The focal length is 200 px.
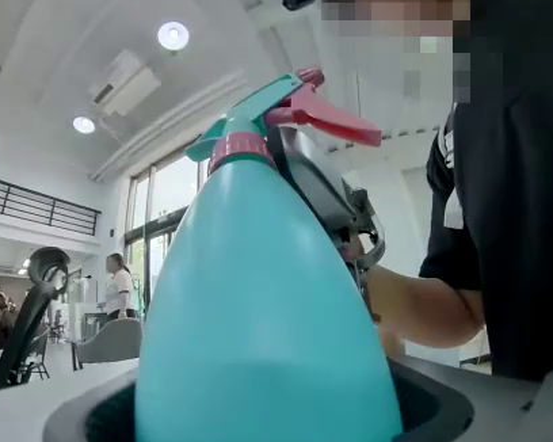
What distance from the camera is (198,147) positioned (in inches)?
6.13

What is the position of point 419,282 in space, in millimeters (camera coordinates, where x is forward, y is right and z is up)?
(254, 208, -82)

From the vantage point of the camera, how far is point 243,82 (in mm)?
2451

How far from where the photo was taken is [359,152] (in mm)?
2790

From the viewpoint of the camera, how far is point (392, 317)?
8.95 inches

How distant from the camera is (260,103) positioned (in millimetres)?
159

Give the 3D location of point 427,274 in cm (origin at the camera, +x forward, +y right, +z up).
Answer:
(30.5, 26.6, -8.4)

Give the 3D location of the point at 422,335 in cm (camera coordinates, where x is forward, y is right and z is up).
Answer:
(22.8, 21.2, -15.5)

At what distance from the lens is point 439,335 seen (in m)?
0.221

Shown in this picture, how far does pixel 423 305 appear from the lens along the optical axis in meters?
0.231

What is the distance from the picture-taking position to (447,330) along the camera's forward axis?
0.715 ft

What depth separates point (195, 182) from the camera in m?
3.847
